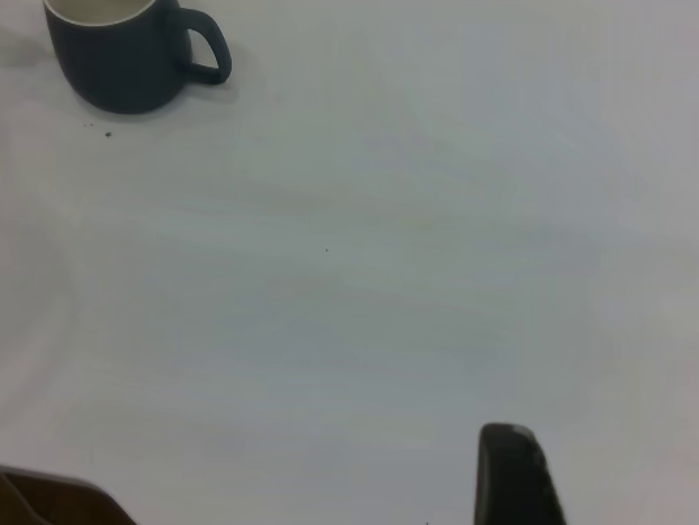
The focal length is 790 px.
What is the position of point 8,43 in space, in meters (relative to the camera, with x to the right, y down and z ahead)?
(-0.263, -0.169, 0.619)

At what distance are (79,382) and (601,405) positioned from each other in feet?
1.03

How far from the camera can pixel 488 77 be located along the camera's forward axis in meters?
0.60

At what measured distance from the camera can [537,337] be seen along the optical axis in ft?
1.64

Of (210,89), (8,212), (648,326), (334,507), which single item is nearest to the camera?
(334,507)

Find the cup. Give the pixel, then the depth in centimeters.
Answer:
[115, 53], 51.7 centimeters

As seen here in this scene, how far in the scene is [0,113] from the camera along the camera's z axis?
58.7 cm

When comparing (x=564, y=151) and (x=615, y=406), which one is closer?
(x=615, y=406)

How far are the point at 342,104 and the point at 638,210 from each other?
22.1 centimetres

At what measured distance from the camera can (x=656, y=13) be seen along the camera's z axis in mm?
628

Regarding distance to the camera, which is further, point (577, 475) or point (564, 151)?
point (564, 151)

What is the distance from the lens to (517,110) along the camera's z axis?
0.58 m

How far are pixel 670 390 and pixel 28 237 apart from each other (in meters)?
0.42

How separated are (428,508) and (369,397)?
7.2cm

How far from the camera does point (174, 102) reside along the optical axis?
23.23 inches

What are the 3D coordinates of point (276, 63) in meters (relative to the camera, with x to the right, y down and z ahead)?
(-0.055, -0.152, 0.608)

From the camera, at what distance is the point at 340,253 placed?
1.732 feet

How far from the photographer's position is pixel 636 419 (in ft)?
1.55
